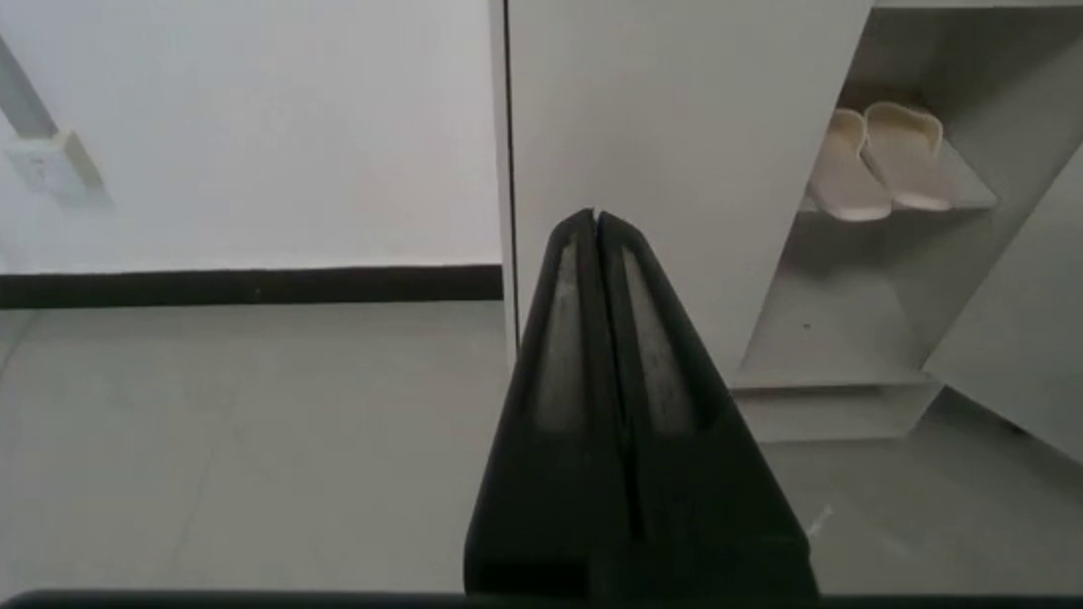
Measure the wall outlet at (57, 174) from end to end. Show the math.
Real size ≈ 8.4 cm
Edge pixels: (38, 139), (71, 197)
Apparent size = √((71 − 38)² + (197 − 139)²) = 67 px
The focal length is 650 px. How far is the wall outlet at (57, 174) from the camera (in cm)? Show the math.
Distance = focal length × real size ÷ apparent size = 650 × 8.4 ÷ 67 = 81.5 cm
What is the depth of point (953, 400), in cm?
93.1
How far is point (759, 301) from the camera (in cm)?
66.8
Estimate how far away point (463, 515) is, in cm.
82.0
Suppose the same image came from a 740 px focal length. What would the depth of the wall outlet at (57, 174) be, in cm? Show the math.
Distance = focal length × real size ÷ apparent size = 740 × 8.4 ÷ 67 = 92.8 cm
